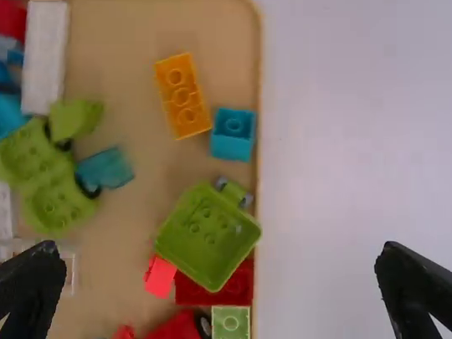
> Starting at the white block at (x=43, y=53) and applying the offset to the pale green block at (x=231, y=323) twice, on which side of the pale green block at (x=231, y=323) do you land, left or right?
right
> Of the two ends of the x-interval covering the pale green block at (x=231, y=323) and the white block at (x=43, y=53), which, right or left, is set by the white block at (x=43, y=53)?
left
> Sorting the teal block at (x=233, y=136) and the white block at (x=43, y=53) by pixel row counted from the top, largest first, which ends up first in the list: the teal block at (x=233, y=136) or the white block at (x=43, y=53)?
the teal block
